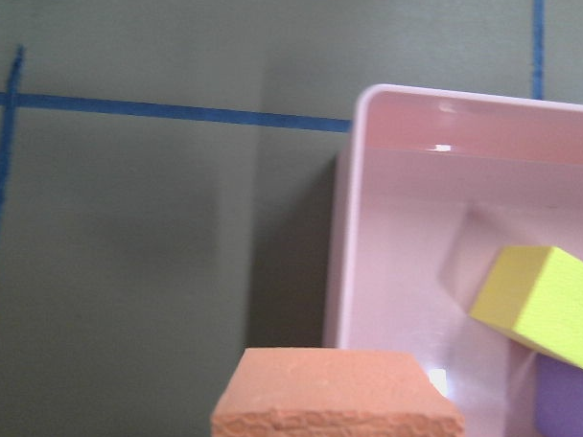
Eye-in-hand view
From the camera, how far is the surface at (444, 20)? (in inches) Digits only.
14.0

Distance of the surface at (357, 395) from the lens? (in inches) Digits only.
4.3

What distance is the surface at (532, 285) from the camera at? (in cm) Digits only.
29.1

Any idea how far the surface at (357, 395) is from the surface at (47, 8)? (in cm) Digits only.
35.5

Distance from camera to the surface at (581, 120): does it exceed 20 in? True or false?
False

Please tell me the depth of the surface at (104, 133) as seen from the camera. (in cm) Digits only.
32.8

